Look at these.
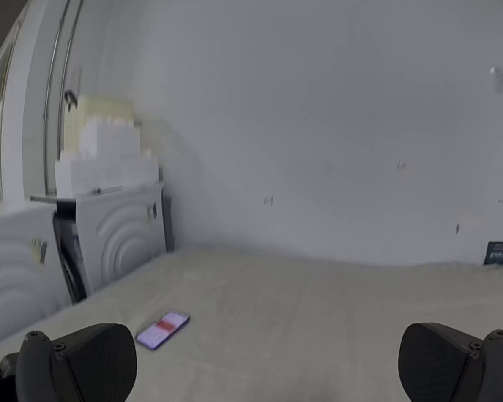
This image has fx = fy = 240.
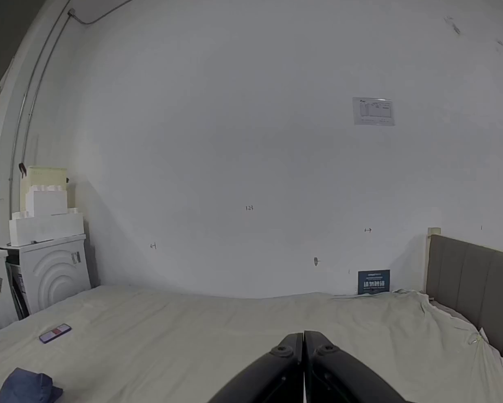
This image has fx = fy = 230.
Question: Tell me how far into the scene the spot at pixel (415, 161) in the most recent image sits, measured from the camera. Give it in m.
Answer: 0.998

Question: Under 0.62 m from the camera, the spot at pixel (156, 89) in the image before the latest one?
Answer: no

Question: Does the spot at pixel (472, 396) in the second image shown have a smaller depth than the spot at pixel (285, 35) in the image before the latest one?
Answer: yes

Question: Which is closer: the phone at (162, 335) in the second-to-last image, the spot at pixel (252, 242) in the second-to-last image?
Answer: phone at (162, 335) in the second-to-last image

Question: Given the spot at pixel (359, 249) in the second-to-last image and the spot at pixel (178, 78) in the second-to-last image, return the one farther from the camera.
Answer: spot at pixel (178, 78) in the second-to-last image

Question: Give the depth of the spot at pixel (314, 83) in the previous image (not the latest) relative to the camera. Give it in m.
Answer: 1.038

